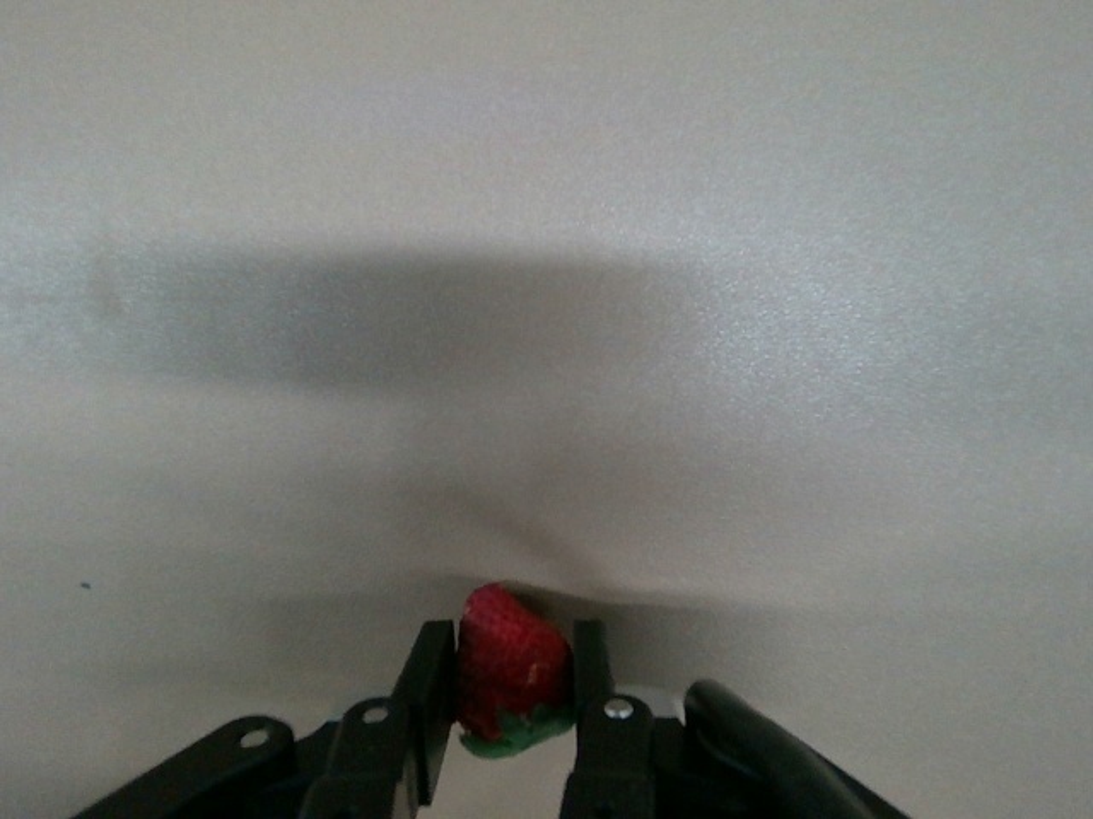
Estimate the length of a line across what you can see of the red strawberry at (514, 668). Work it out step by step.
Physical size ≈ 3.2 cm
Edges: (514, 599), (514, 753)
Size in pixels = 753 - 599 = 154 px
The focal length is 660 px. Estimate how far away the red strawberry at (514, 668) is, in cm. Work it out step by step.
Distance = focal length · physical size / size in pixels = 660 · 3.2 / 154 = 13.7 cm
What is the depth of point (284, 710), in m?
0.173
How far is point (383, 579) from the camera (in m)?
0.166
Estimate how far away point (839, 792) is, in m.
0.093
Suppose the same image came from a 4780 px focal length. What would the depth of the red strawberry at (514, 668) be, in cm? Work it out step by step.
Distance = focal length · physical size / size in pixels = 4780 · 3.2 / 154 = 99.3 cm
